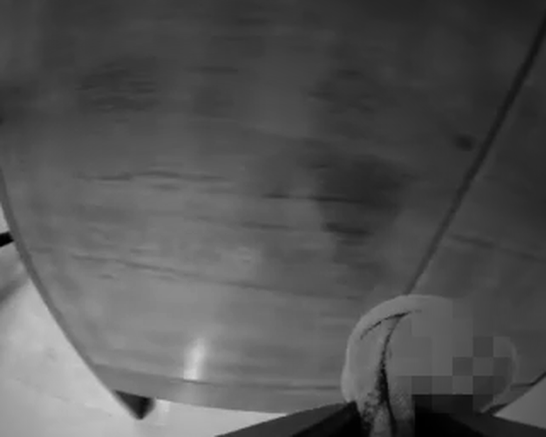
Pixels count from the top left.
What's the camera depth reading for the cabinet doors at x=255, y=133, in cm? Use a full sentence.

Measured from the camera, the cabinet doors at x=255, y=133 is 14.8cm away.

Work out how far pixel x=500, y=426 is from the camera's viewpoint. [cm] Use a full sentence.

Pixel x=500, y=426 has a depth from the camera of 3.6cm.

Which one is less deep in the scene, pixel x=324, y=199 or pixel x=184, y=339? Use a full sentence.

Of the two, pixel x=324, y=199 and pixel x=184, y=339, the one nearest the camera is pixel x=324, y=199.

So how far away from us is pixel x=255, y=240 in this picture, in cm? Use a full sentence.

From the viewpoint of this photo, pixel x=255, y=240 is 18.2cm away.

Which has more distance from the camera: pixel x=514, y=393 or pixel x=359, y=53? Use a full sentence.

Between pixel x=359, y=53 and pixel x=514, y=393, the one lying at greater depth is pixel x=514, y=393.

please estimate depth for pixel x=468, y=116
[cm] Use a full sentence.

The distance from the camera to pixel x=468, y=116 is 11.6cm.

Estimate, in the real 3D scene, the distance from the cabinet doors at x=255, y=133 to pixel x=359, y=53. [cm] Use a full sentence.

Going straight from the cabinet doors at x=255, y=133 to pixel x=359, y=53 covers 6.7cm.

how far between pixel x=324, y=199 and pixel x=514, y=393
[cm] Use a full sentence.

The real-world distance between pixel x=324, y=199 and pixel x=514, y=393 is approximately 53.1cm.

